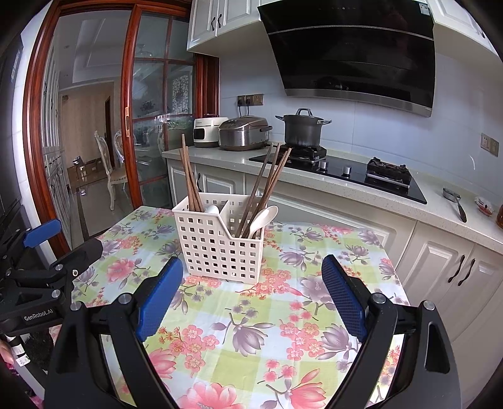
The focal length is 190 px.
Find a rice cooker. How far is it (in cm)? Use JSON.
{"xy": [205, 126], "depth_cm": 125.2}
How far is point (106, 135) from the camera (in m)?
4.150
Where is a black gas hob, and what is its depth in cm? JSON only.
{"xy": [336, 166], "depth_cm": 82.2}
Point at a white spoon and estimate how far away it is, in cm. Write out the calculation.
Location: (266, 216)
Endpoints: (250, 232), (275, 206)
Size in the image = √((275 − 250)² + (232 − 206)²) = 36 px
Physical size ≈ 6.3 cm
Depth = focal length × physical size / size in the image = 190 × 6.3 / 36 = 33.2 cm
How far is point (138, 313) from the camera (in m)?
0.065
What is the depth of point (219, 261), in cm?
33.1
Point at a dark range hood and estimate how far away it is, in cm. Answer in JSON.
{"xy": [364, 70], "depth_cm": 67.9}
